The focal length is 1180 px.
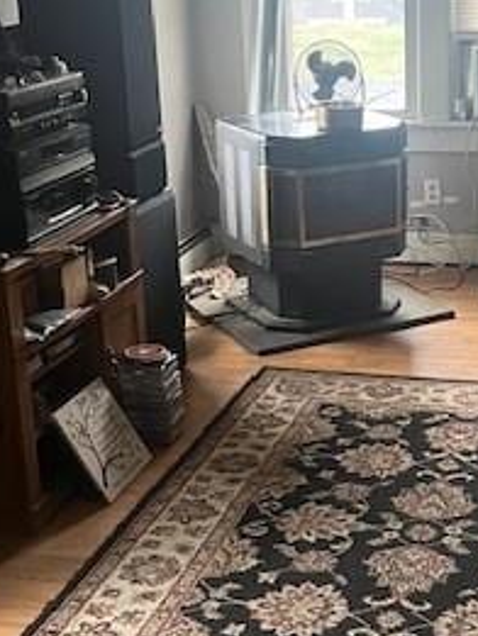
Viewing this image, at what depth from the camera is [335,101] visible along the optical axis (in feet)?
14.1

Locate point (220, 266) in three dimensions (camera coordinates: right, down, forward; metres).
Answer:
(-0.08, -0.22, 5.13)

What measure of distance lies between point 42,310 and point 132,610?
35.3 inches

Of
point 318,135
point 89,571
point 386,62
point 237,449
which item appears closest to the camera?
point 89,571

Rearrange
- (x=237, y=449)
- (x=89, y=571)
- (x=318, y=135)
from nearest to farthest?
(x=89, y=571) < (x=237, y=449) < (x=318, y=135)

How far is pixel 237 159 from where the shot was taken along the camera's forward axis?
4331mm

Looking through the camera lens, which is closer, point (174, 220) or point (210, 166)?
point (174, 220)

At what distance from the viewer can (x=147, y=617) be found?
258 cm

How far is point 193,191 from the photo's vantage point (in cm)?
509

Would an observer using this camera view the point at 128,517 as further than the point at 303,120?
No

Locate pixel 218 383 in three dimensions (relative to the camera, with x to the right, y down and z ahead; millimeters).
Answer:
(-65, 214, 3874)

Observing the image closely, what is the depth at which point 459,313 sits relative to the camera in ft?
14.5

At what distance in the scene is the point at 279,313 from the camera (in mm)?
4326

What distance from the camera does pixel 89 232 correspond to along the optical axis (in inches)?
127

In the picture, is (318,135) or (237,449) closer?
(237,449)

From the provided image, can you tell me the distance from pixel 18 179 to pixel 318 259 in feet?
5.11

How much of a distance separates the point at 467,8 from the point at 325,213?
119 cm

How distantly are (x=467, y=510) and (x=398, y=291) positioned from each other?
1.84m

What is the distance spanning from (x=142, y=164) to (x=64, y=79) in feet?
2.01

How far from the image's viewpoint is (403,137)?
13.8 ft

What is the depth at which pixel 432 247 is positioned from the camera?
16.4ft

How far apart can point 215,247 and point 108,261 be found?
1826mm

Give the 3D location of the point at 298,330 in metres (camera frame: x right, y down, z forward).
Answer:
(0.22, 0.04, 4.23)
